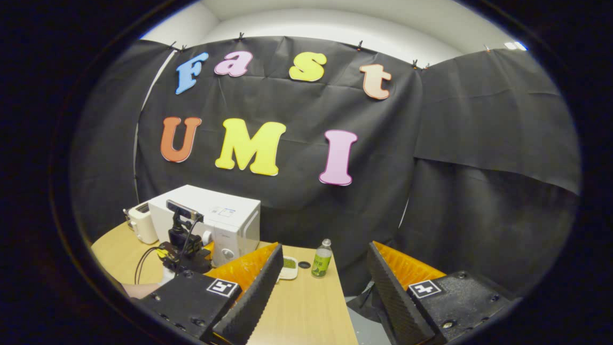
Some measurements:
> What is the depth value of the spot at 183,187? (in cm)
72.9 centimetres
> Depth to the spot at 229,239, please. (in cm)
45.5 centimetres
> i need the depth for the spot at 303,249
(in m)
0.775 metres
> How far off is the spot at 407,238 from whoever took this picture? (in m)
0.743 metres
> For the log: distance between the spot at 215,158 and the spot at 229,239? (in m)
0.564 metres
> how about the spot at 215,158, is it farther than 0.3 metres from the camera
yes
